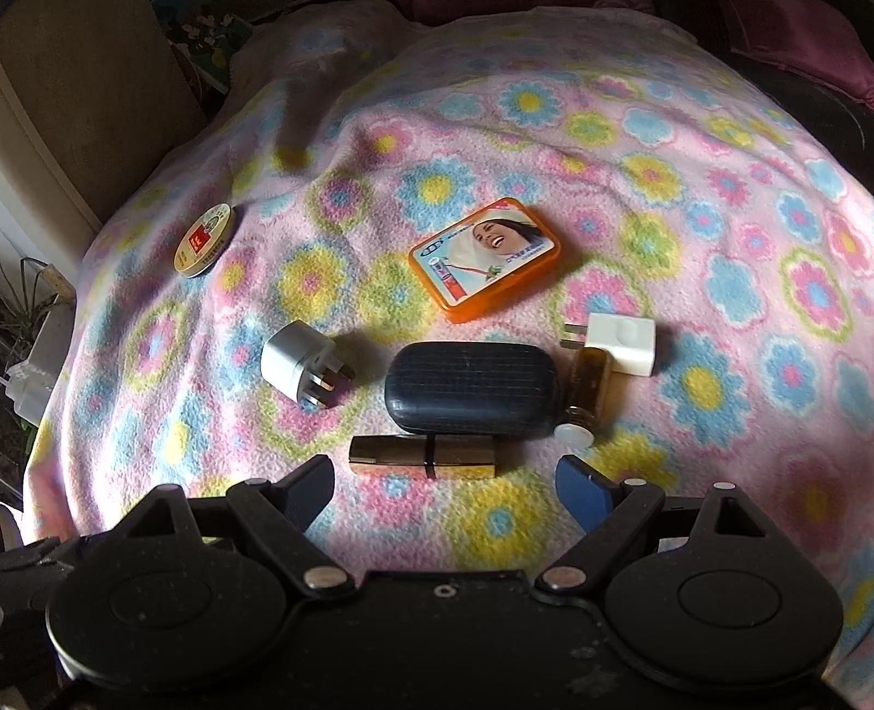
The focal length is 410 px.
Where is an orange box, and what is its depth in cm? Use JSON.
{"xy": [484, 257], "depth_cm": 23.9}
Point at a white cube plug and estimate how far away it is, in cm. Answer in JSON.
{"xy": [623, 337], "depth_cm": 20.8}
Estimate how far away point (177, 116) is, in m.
0.481
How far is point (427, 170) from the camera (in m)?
0.296
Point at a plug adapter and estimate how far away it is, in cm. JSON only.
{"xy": [298, 364], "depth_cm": 20.6}
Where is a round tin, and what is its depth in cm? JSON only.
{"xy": [204, 241], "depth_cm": 29.4}
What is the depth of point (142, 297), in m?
0.289
